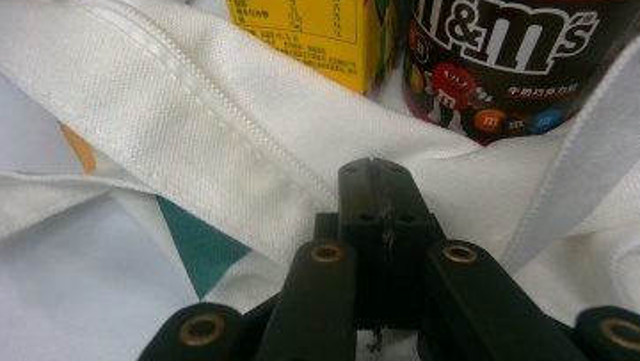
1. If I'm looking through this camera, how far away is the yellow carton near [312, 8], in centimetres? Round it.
around 11 centimetres
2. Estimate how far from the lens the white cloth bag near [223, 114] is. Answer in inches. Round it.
around 4 inches
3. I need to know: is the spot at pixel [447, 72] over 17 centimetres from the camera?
no
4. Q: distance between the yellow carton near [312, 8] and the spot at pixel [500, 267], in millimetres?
around 84 millimetres
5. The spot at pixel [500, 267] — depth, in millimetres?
around 61 millimetres
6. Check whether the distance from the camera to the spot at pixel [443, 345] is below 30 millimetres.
no
